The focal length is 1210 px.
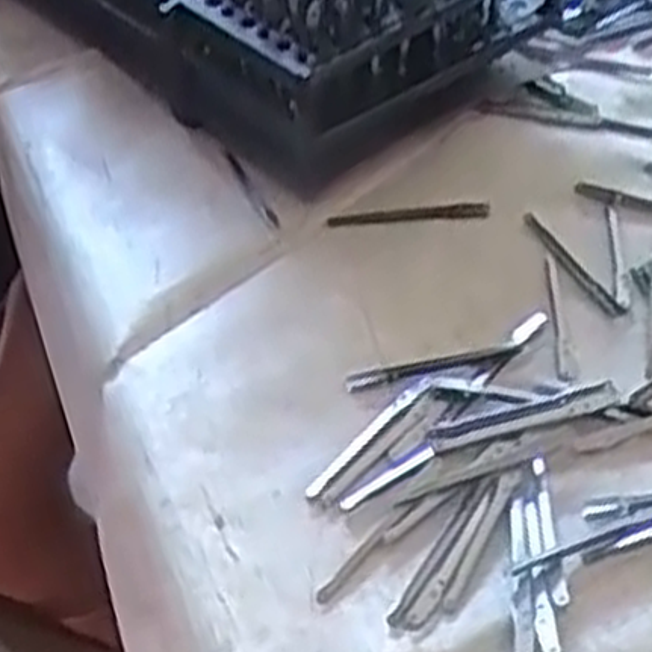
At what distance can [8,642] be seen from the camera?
93.3 cm

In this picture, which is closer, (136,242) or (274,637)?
(274,637)

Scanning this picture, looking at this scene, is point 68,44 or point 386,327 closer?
point 386,327

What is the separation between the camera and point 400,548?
39.7 centimetres

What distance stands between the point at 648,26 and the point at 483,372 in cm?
26.7

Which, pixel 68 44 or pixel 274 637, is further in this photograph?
pixel 68 44

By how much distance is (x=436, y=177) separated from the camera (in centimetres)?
53.3

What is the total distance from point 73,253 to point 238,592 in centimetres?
17.7

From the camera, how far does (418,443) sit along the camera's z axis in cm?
42.6

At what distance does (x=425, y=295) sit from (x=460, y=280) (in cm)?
1.5

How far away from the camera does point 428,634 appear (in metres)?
0.374

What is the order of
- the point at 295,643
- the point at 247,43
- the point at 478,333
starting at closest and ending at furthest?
the point at 295,643 → the point at 478,333 → the point at 247,43

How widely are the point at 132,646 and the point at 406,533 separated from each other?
9.8 cm

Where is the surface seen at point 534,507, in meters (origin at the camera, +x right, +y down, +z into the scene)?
(0.069, 0.061, 0.407)

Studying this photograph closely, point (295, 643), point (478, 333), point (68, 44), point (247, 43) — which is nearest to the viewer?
point (295, 643)

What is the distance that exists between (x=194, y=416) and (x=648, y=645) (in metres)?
0.168

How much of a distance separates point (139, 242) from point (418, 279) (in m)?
0.114

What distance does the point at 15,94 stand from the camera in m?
0.583

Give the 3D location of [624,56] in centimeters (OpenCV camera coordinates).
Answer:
(14.5, -13.1, 60.9)

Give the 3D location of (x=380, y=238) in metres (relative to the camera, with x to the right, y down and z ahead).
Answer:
(0.022, -0.036, 0.507)

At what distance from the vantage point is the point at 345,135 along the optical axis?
51.1cm

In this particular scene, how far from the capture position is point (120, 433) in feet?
1.422

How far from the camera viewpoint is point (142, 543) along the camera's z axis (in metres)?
0.406
